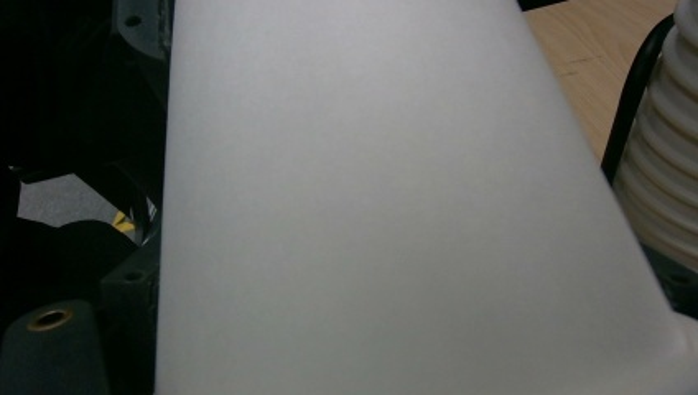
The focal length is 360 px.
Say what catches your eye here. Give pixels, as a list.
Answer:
- black wire holder (626, 99)

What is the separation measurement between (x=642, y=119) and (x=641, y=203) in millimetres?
36

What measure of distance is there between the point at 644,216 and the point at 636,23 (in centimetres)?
35.8

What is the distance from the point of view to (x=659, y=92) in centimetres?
12.9

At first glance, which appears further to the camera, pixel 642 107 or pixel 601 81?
pixel 601 81

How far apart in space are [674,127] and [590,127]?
18.8 centimetres

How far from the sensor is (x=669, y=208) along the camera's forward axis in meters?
0.137

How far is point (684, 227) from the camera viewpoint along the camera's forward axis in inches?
5.35

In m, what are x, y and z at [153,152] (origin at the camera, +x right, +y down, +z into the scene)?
(-0.210, -0.049, 0.385)

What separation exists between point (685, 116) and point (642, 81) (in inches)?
0.82

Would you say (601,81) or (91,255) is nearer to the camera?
(91,255)

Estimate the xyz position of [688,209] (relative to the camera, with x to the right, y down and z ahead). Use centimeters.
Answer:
(12.6, 0.5, 13.2)

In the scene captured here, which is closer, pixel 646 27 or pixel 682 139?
pixel 682 139

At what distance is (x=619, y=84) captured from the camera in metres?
0.320

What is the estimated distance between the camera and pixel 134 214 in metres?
1.199

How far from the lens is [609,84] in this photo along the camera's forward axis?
32.3 cm

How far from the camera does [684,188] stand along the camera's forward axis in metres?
0.130

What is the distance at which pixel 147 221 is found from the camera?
1195 millimetres
